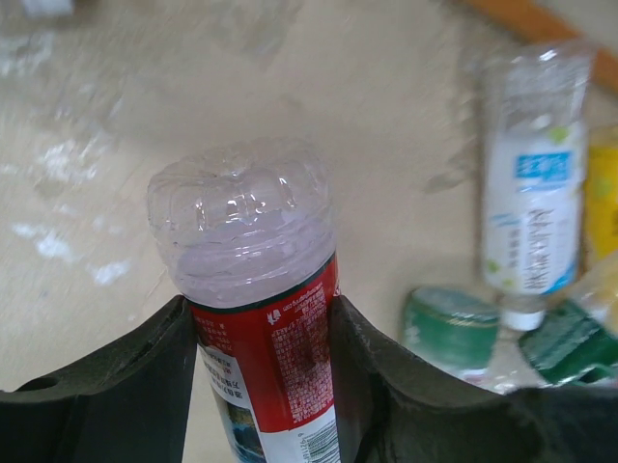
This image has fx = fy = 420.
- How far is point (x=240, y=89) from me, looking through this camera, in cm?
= 26.5
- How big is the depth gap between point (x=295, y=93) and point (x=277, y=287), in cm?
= 15.2
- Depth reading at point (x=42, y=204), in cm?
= 23.9
